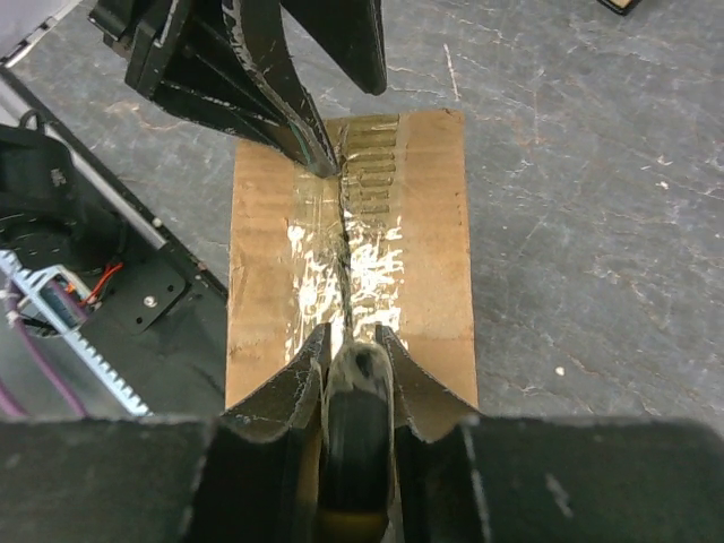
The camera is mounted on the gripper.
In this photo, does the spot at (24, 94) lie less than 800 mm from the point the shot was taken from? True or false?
True
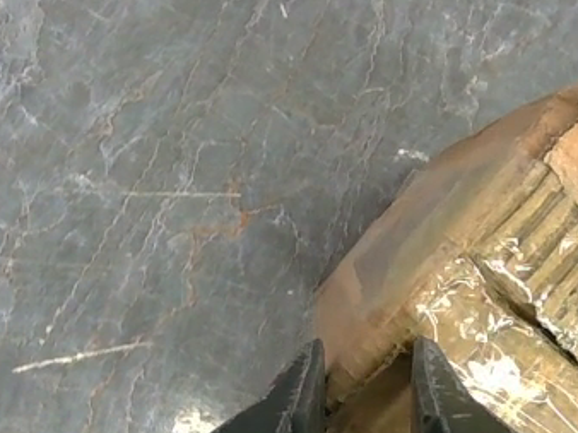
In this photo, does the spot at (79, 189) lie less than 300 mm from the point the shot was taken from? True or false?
False
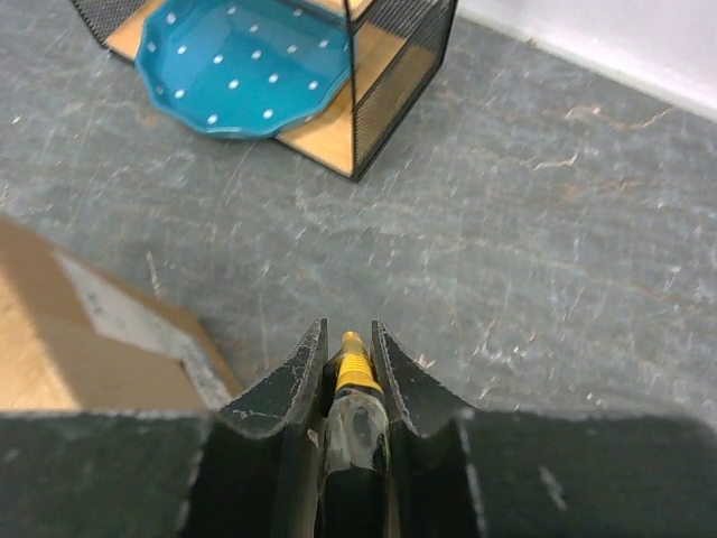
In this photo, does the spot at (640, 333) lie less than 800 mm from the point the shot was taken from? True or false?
True
